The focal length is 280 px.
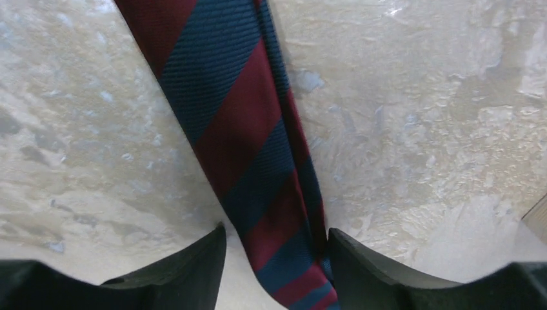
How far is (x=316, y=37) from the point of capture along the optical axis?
95 millimetres

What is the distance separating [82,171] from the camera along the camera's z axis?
0.117 metres

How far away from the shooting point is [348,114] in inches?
4.53

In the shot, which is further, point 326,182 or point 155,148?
point 326,182

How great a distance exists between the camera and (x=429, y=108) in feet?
0.387

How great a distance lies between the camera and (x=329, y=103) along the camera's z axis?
0.111 metres

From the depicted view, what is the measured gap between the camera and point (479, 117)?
0.407ft

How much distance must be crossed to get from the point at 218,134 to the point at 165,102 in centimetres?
2.3

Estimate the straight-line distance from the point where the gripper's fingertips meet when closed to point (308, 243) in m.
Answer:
0.020

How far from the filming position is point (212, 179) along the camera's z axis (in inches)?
4.75

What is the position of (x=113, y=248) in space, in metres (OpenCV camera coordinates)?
(-0.089, 0.049, 0.150)

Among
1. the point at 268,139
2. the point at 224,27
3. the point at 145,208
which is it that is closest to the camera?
the point at 224,27

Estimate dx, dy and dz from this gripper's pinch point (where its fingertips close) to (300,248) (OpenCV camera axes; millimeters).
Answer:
(14, 11, 1)

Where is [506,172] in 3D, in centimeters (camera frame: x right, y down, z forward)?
(12.2, 0.7, 14.8)

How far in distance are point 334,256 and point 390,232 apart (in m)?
0.053

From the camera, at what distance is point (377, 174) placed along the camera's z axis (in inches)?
5.42

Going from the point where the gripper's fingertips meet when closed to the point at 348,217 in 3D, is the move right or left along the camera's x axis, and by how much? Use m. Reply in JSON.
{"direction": "right", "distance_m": 0.041}

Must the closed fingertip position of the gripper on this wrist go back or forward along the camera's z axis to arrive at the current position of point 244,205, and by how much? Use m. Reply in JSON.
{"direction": "back", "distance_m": 0.018}

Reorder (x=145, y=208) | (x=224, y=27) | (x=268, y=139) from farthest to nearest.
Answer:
1. (x=145, y=208)
2. (x=268, y=139)
3. (x=224, y=27)

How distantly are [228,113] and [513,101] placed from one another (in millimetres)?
122

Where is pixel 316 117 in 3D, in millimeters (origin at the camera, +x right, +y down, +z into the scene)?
(15, -17, 114)

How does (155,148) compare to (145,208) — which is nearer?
(155,148)

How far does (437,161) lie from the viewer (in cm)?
13.7

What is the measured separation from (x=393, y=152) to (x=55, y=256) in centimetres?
18.3

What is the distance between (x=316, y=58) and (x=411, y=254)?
0.153m

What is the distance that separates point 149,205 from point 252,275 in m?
0.085
